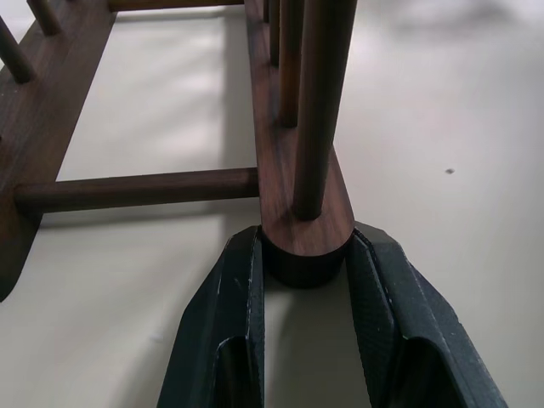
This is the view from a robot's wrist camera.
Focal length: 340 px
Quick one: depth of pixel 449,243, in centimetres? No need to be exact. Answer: Pixel 449,243 sits 11 centimetres from the camera.
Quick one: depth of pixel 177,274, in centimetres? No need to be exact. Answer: Pixel 177,274 sits 10 centimetres from the camera.
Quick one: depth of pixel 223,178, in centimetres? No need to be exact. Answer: Pixel 223,178 sits 10 centimetres from the camera.
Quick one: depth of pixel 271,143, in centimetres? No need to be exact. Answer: Pixel 271,143 sits 10 centimetres from the camera.
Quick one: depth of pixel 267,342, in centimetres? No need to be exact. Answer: Pixel 267,342 sits 9 centimetres from the camera.
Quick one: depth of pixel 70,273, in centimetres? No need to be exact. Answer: Pixel 70,273 sits 10 centimetres from the camera.
